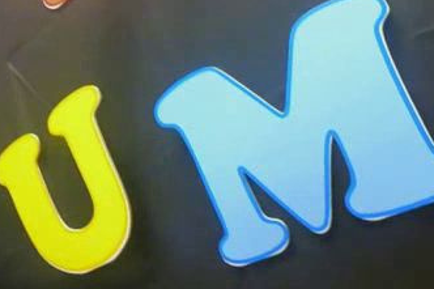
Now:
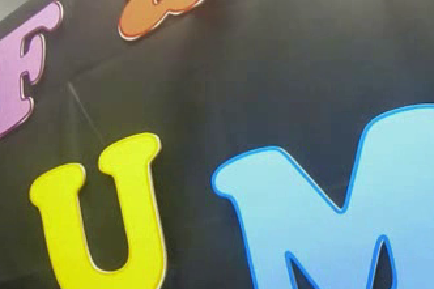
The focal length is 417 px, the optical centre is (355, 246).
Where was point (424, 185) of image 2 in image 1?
[363, 72]
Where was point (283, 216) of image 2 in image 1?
[227, 132]
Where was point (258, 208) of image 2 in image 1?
[202, 130]
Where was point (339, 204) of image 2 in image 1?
[280, 108]
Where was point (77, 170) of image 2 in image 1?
[31, 140]
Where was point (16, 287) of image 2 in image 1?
[5, 269]
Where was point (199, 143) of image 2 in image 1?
[136, 83]
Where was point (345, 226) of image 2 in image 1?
[291, 129]
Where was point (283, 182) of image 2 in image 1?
[221, 99]
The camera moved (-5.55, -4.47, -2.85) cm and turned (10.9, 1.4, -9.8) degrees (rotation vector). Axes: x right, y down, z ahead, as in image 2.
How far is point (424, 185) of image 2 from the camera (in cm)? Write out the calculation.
In image 1: (363, 72)
Lens distortion: too large to triangulate
Estimated depth ≈ 50.3 cm
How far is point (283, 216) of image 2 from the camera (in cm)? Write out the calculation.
In image 1: (227, 132)
Lens distortion: too large to triangulate
Estimated depth ≈ 53.6 cm
